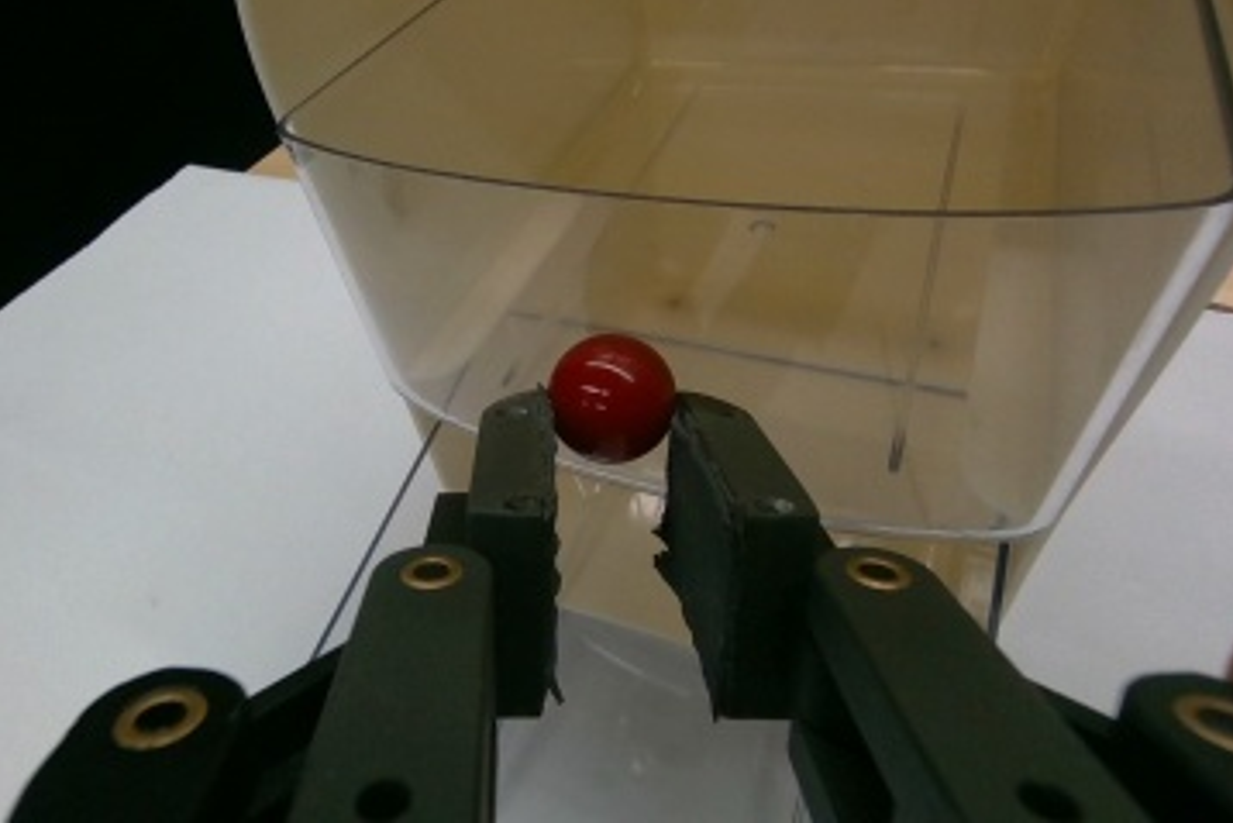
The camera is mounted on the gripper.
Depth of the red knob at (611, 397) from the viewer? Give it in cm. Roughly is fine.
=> Depth: 10cm.
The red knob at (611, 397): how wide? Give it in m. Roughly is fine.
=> 0.02m, roughly.
